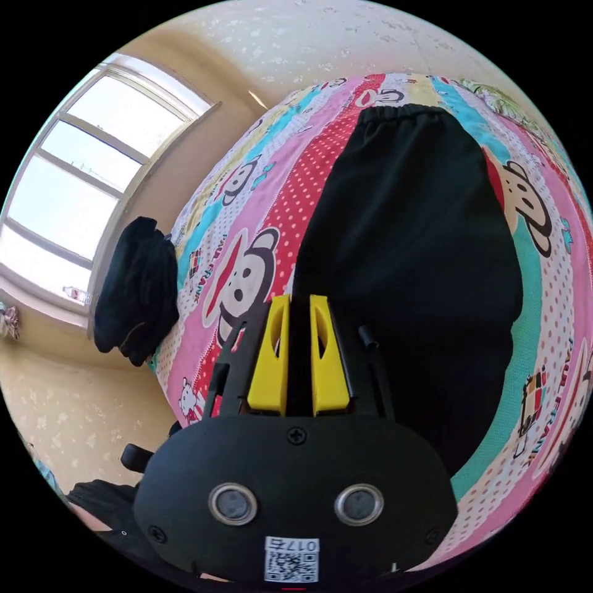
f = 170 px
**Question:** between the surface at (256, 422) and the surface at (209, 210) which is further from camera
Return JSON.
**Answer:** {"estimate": "surface at (209, 210)"}

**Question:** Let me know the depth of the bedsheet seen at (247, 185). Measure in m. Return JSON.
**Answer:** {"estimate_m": 0.38}

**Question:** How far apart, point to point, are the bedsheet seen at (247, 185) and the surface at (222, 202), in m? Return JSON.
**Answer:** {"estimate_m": 0.10}

